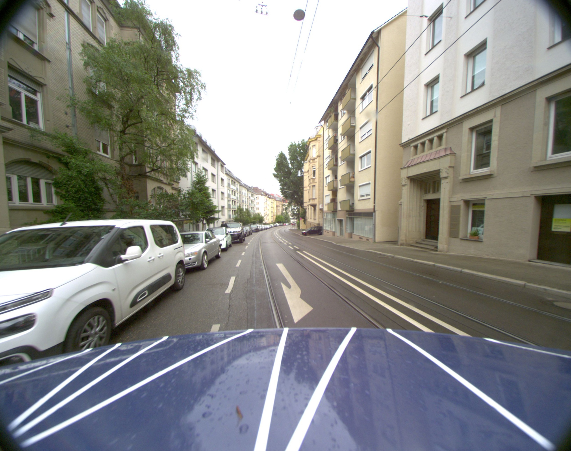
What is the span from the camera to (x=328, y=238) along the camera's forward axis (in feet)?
73.1

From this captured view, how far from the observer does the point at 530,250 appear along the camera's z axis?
269 inches

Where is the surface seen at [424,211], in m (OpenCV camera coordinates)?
(8.21, -0.99, 11.94)

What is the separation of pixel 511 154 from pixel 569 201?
2272 millimetres

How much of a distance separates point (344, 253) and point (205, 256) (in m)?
7.50

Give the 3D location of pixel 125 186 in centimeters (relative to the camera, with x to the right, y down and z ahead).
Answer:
(-920, -232, 1141)

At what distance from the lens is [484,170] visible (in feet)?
31.9

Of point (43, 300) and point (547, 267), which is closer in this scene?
point (43, 300)

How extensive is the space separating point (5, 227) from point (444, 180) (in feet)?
56.7

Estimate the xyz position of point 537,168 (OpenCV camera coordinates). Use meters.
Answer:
(8.21, -1.93, 6.55)

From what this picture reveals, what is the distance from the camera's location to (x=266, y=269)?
7420mm

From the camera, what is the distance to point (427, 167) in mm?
10498

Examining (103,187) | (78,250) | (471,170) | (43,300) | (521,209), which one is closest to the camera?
(43,300)

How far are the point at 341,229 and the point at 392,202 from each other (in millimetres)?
8804

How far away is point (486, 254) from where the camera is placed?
8111 millimetres

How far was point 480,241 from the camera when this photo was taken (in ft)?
28.2

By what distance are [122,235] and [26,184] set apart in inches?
390

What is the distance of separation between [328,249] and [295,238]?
34.9 ft

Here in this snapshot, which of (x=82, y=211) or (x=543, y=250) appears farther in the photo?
(x=82, y=211)

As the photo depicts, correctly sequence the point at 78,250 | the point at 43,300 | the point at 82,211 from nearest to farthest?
the point at 43,300
the point at 78,250
the point at 82,211

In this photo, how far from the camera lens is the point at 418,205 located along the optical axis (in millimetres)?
12004

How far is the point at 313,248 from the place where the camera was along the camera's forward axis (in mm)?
14240

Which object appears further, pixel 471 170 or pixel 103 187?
pixel 103 187
